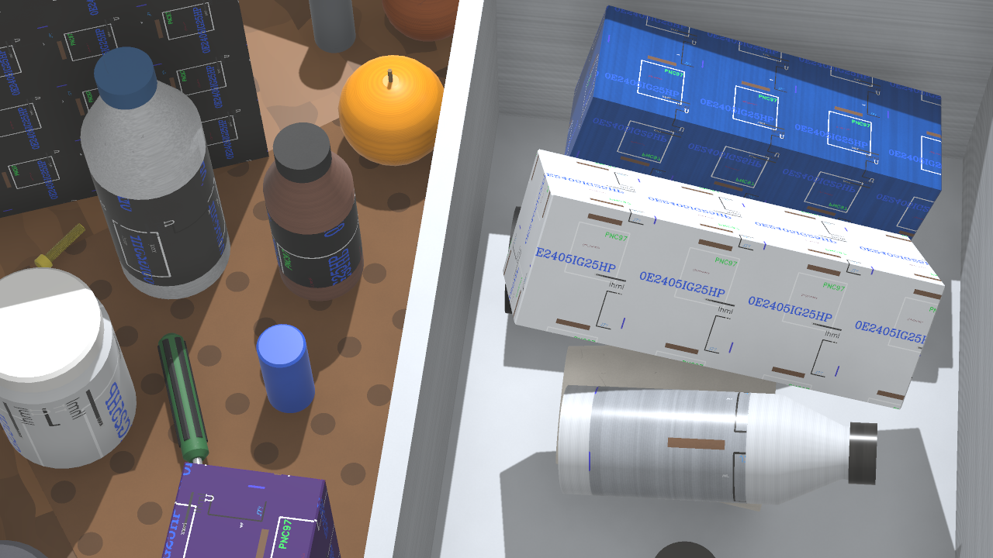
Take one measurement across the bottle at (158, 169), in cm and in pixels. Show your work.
True span: about 6.2 cm
Endpoints: (96, 190), (208, 154)
Span in the image = sqrt((208 - 96)^2 + (190 - 154)^2) = 118 px
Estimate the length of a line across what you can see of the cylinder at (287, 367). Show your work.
True span: about 2.6 cm
Endpoints: (262, 373), (310, 363)
Span in the image = sqrt((310 - 262)^2 + (373 - 363)^2) = 49 px
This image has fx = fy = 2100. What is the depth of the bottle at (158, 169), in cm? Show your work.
Distance = focal length * true span / span in the image = 2100 * 6.2 / 118 = 110.3 cm
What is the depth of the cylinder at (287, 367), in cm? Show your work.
Distance = focal length * true span / span in the image = 2100 * 2.6 / 49 = 111.4 cm
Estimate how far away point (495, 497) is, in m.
1.131
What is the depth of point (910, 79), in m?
1.175
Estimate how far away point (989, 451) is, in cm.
103.4
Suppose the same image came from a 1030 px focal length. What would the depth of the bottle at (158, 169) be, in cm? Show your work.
Distance = focal length * true span / span in the image = 1030 * 6.2 / 118 = 54.1 cm
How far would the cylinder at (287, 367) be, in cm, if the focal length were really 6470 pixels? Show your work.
Distance = focal length * true span / span in the image = 6470 * 2.6 / 49 = 343.3 cm
